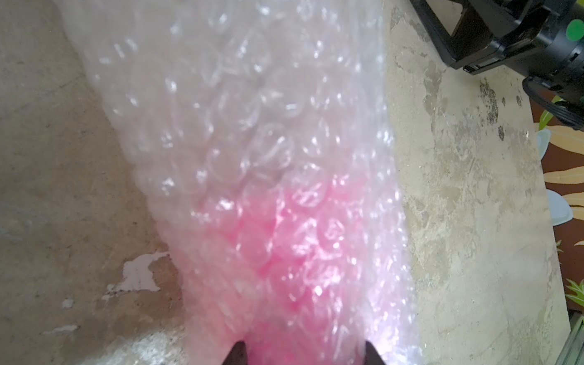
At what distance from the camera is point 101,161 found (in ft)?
0.42

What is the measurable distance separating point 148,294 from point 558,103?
1.231 ft

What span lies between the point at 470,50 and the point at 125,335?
340 mm

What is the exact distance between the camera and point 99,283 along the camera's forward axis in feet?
0.40

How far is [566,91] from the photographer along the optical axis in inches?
9.68

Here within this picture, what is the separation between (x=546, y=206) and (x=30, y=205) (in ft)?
2.03

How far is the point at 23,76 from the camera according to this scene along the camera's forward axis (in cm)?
11.9

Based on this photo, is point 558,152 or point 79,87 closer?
point 79,87

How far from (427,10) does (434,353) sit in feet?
1.00

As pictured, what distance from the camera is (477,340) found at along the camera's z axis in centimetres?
27.9

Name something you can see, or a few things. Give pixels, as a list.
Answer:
- pink goblet (294, 265)

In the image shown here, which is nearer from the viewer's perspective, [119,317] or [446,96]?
[119,317]

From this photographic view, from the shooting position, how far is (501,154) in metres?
0.36

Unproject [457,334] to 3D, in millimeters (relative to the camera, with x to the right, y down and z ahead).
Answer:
(164, 141, 261)

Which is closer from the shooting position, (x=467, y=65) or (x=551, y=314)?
(x=467, y=65)

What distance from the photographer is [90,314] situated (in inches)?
4.63

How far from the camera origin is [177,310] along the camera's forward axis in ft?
0.44

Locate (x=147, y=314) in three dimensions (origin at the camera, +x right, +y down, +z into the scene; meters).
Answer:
(-0.066, 0.057, 0.128)
